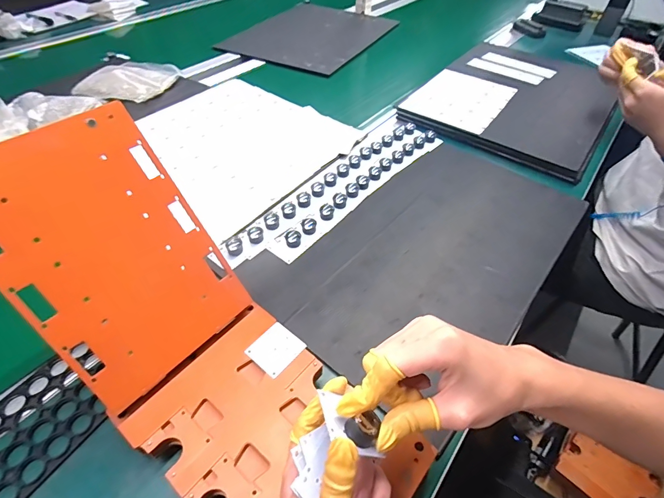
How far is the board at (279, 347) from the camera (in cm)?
39.1
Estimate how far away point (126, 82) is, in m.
0.812
